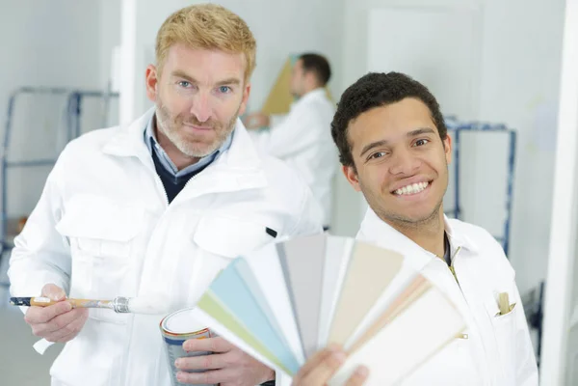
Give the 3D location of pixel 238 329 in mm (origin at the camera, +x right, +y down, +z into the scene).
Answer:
(-64, 172, 829)

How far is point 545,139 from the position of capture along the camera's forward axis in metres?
4.00

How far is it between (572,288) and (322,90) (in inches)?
105

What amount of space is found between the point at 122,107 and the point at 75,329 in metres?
1.18

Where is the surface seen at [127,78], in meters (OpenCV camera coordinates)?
(-0.57, -0.40, 2.32)

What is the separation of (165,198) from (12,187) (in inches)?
144

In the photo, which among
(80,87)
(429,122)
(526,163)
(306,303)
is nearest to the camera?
(306,303)

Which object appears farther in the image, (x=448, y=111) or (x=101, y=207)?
(x=448, y=111)

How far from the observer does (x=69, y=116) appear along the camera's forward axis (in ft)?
14.9

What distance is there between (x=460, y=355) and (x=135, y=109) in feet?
5.08

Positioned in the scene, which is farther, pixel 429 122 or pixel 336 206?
pixel 336 206

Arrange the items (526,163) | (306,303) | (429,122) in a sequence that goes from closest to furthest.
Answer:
(306,303)
(429,122)
(526,163)

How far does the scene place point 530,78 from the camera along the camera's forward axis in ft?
13.3

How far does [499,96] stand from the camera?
4184 mm

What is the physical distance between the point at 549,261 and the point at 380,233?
2.71ft

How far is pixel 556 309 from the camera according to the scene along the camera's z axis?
1817mm

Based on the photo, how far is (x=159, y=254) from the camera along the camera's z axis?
1364mm

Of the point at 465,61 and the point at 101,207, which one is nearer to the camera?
the point at 101,207

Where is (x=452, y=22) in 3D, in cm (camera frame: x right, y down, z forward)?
(106, -110, 427)

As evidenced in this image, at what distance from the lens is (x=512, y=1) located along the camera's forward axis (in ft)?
13.4

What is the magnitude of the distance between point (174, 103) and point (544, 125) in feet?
10.6

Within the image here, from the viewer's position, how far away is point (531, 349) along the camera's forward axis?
4.41 feet

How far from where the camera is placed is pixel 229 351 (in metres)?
1.07
